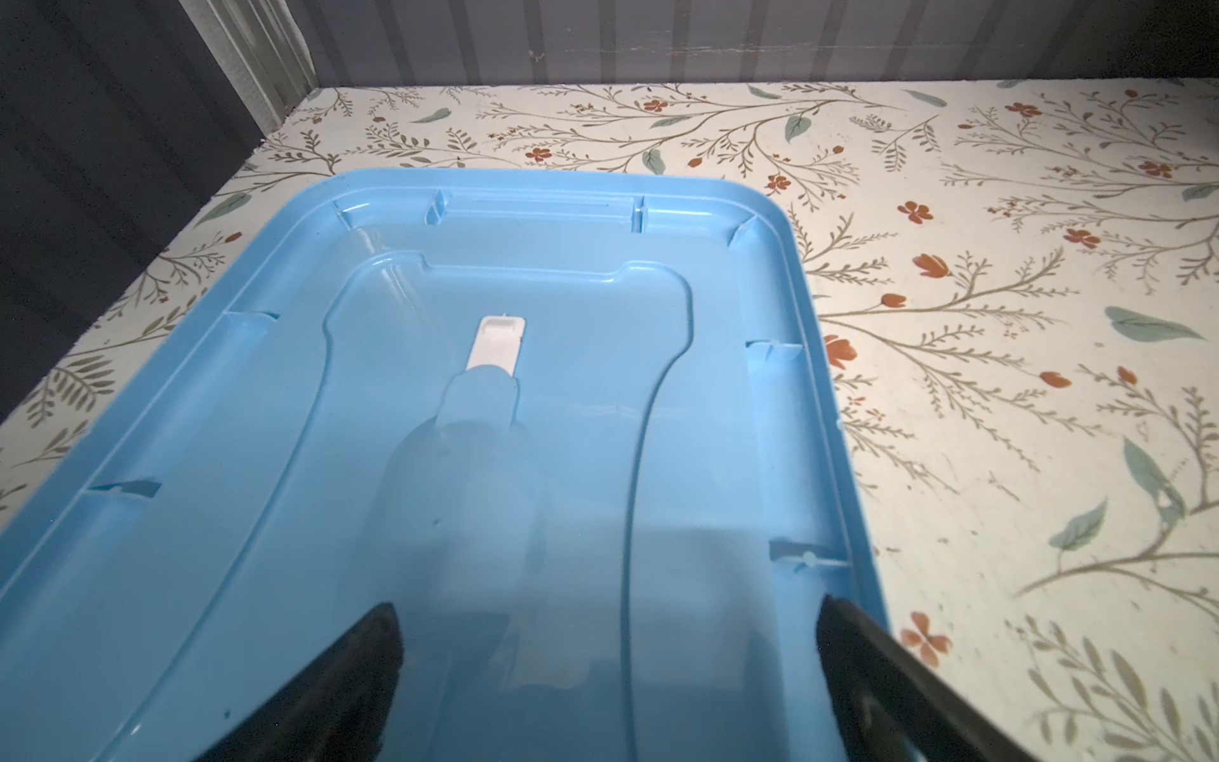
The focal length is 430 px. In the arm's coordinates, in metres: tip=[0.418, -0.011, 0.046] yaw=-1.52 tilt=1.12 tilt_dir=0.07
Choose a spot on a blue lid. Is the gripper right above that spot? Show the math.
Blue lid: pixel (560, 277)
Spot straight below the gripper: (611, 648)
Offset right in the image ≈ -0.021 m
Offset up in the image ≈ 0.138 m
Image right, in the arm's axes = (cos(yaw), sin(yaw)) = (cos(-1.52), sin(-1.52)) = (0.051, -0.999)
Image up, in the arm's axes = (-sin(yaw), cos(yaw)) = (0.999, 0.051)
Move = offset right × image right + offset up × image up = -0.021 × (0.051, -0.999) + 0.138 × (0.999, 0.051) = (0.137, 0.028) m
Target = tip + move = (0.418, -0.011) + (0.137, 0.028) = (0.555, 0.017) m
Length of the move = √(0.137² + 0.028²) = 0.140 m
Lined up (within 0.02 m)? 0.140 ≥ 0.02, so no
